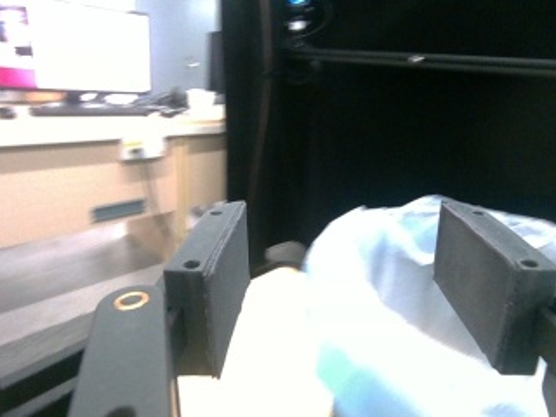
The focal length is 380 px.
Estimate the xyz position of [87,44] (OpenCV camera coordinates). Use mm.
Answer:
(-792, -687, 1627)

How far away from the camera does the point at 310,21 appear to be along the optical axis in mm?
1439

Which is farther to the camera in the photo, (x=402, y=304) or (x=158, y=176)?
(x=158, y=176)

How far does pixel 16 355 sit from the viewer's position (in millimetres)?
1287

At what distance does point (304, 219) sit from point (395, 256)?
1421mm

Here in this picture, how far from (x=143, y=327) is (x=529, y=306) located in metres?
0.073

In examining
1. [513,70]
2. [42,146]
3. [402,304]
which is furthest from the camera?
[42,146]

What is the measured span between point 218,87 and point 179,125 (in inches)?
21.64

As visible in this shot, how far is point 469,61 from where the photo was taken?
102.3cm

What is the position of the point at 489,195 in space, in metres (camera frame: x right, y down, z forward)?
(0.635, -0.039, 1.087)

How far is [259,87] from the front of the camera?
1468 millimetres

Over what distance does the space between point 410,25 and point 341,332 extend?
1.255m

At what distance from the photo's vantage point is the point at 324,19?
142.0 centimetres

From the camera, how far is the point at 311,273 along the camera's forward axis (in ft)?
0.744

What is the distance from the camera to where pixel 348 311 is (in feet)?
0.590

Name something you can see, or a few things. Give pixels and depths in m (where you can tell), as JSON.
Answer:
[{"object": "monitor", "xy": [65, 47], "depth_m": 1.582}, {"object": "bag", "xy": [397, 320]}]

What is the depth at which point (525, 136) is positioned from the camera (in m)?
0.982

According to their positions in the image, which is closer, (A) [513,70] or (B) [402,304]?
(B) [402,304]
